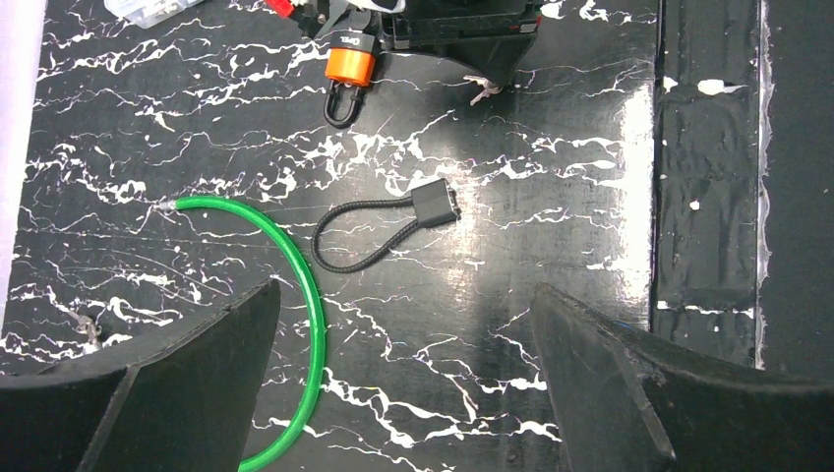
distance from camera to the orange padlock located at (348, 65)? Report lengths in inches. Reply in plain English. It's 15.0 inches away.
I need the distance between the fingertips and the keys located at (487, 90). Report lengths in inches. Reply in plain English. Approximately 10.5 inches.
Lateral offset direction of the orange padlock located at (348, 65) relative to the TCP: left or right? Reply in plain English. Hmm, left.
